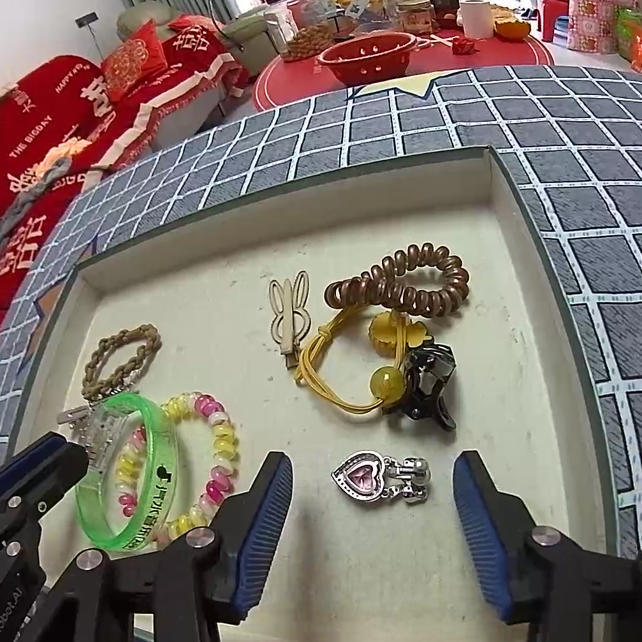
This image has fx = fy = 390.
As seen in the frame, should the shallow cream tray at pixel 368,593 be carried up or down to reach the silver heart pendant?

Up

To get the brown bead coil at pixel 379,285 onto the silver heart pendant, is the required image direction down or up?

Down

